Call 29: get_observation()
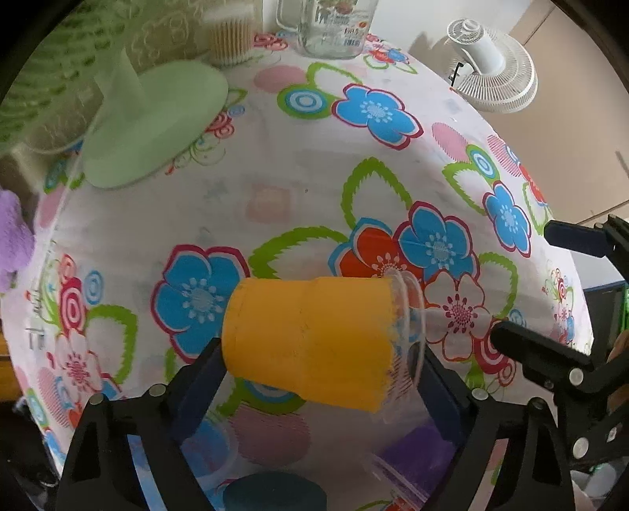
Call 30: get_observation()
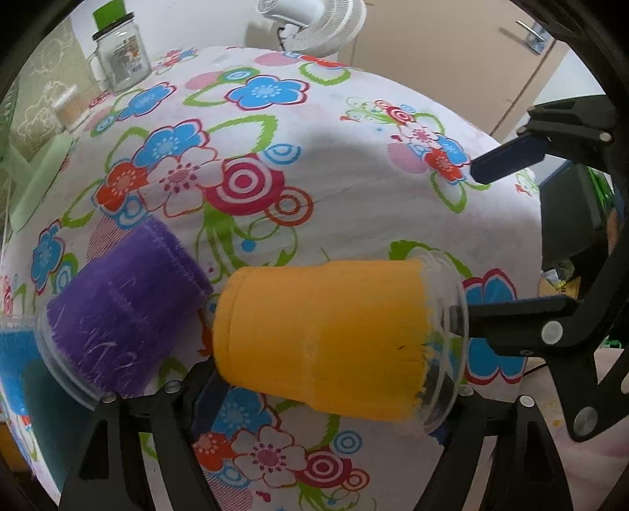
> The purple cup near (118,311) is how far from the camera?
approximately 6.8 centimetres
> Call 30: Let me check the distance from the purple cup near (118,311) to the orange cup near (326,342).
approximately 7.9 centimetres
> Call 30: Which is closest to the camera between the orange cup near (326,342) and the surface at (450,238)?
the orange cup near (326,342)
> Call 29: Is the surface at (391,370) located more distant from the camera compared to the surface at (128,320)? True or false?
false
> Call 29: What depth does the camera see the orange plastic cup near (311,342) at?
approximately 8.9 centimetres
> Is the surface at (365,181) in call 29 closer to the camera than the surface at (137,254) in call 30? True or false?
false
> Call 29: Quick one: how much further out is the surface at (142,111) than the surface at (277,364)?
approximately 4.6 centimetres
